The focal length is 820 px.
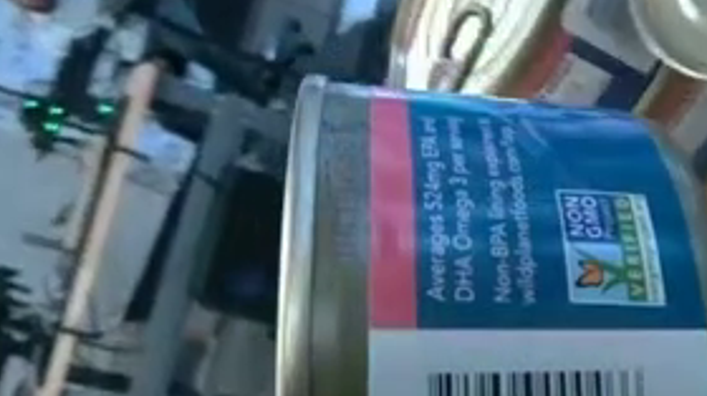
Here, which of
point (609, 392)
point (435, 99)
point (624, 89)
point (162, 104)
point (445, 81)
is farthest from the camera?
point (162, 104)

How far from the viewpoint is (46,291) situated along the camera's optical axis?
306.9 centimetres

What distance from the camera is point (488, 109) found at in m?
0.090

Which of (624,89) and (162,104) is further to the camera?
(162,104)

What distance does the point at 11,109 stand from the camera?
365.3 cm

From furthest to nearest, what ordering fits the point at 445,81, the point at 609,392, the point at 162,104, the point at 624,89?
1. the point at 162,104
2. the point at 445,81
3. the point at 624,89
4. the point at 609,392

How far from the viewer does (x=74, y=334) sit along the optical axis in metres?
2.680

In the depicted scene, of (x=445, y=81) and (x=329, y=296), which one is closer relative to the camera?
(x=329, y=296)

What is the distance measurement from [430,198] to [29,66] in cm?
403.9

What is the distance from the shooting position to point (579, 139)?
8.7 centimetres

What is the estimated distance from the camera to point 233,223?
2619mm

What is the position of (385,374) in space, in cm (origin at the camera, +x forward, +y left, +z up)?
(7.0, -0.3, -1.5)

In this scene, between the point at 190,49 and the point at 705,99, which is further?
the point at 190,49

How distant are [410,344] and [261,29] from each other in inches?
124.74

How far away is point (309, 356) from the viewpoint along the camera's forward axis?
7.1 cm

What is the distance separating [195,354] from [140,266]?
410mm

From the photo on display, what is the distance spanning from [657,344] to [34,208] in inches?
141.54

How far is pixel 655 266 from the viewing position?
0.252 feet

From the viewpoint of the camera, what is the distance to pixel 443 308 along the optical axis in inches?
2.85

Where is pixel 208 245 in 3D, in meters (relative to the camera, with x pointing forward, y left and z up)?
(2.635, 0.452, -0.157)

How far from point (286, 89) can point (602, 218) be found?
309.1 cm

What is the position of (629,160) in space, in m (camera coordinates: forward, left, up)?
(0.085, -0.029, 0.004)

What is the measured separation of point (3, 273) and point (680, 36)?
11.361 feet
